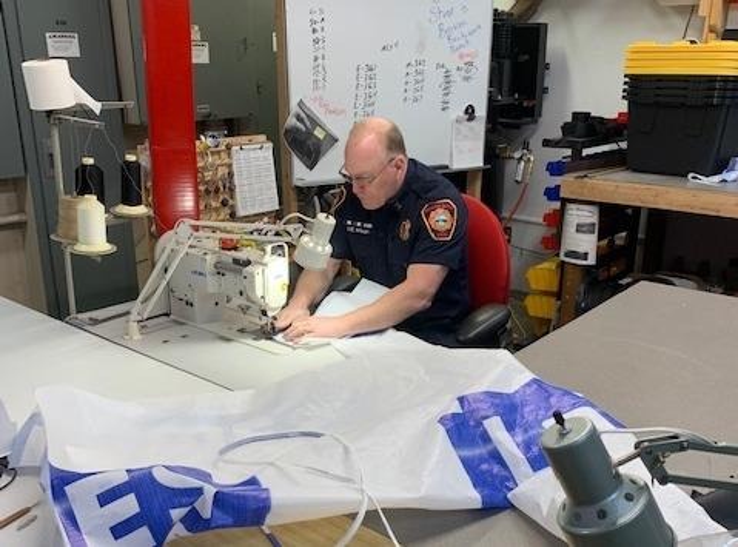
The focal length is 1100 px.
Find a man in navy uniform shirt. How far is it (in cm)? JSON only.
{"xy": [390, 245], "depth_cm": 327.6}
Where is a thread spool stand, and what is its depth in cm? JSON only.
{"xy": [60, 187], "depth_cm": 279.2}
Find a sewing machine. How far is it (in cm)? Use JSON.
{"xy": [228, 273], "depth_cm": 269.9}
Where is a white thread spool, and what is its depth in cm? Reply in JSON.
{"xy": [91, 227], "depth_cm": 264.4}
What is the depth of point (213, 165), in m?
3.788
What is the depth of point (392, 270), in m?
3.302
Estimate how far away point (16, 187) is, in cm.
405.3
